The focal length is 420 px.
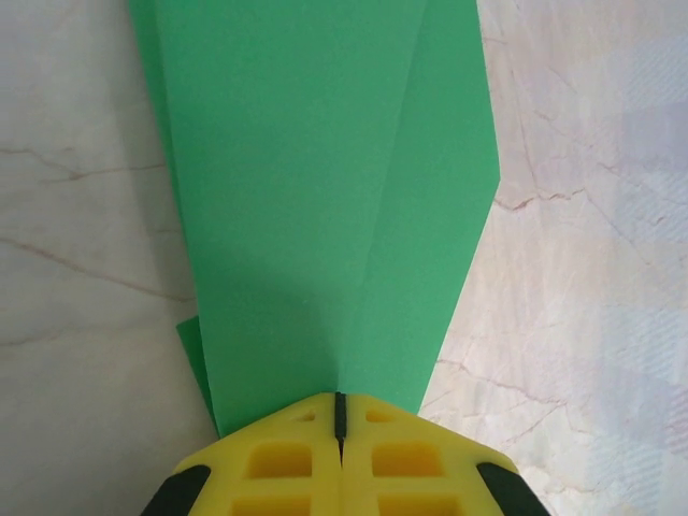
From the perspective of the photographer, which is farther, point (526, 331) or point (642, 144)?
point (642, 144)

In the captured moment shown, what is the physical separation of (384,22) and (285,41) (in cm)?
2.7

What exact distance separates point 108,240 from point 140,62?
2.9 centimetres

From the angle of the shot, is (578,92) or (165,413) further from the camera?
(578,92)

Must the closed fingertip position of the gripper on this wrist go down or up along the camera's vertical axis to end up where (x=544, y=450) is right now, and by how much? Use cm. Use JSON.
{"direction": "down", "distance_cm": 4.0}

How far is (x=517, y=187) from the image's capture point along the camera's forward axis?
136 mm

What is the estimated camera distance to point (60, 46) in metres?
0.060

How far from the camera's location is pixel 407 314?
0.104 meters

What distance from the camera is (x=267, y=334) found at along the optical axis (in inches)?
3.17

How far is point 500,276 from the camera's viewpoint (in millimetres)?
134

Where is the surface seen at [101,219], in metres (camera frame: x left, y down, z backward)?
(0.037, -0.006, -0.065)

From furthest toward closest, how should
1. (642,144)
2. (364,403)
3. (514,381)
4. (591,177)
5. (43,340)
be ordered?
(642,144), (591,177), (514,381), (364,403), (43,340)

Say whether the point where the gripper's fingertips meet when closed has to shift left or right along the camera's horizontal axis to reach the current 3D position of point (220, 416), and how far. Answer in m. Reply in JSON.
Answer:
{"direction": "left", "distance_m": 0.023}

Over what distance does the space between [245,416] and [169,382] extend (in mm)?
16

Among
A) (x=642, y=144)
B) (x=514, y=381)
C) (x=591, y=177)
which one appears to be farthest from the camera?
(x=642, y=144)

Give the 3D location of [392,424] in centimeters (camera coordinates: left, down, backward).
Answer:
(-1.0, 2.9, -7.5)

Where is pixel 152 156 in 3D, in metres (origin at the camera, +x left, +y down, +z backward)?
(0.030, -0.017, -0.069)

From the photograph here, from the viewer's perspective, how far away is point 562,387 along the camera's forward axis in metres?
0.169

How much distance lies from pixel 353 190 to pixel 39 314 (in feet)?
0.195

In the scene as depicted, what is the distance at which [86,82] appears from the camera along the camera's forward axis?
2.46 inches

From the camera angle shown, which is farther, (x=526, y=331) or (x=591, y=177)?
(x=591, y=177)

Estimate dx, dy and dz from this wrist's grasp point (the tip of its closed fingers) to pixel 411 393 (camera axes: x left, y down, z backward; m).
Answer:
(-0.018, 0.000, -0.017)

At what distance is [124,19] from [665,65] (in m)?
0.253

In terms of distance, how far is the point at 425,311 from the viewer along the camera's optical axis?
0.109 meters

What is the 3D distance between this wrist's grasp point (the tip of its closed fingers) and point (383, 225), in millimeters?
44

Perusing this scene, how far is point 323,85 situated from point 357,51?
0.040ft

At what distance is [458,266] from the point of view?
0.117m
